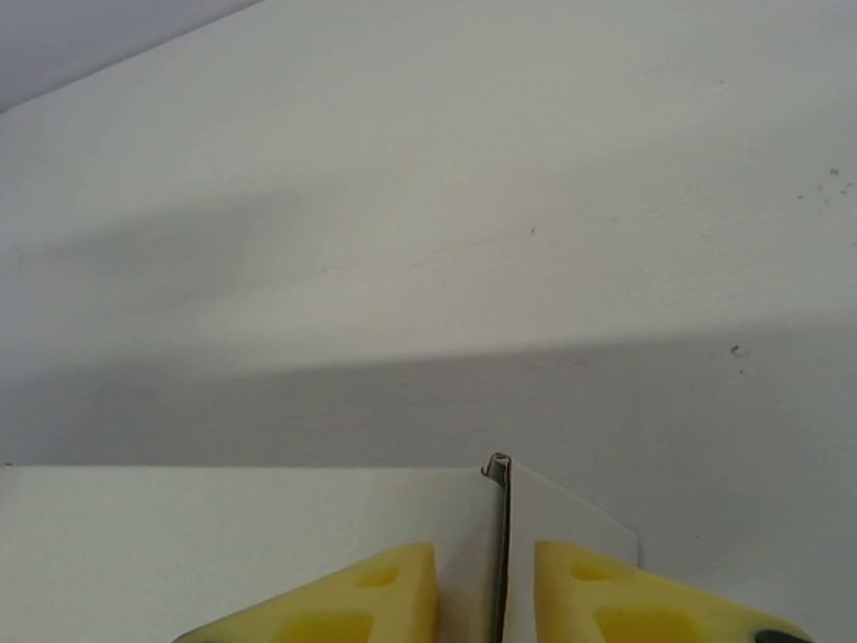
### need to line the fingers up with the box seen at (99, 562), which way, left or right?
Left!

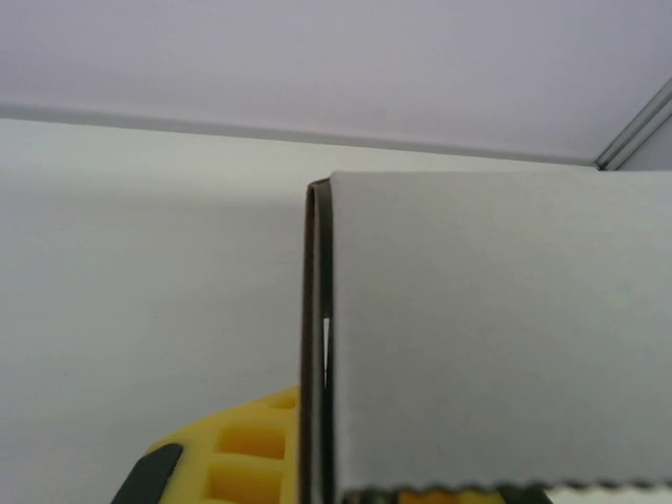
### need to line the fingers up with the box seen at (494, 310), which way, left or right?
Right!

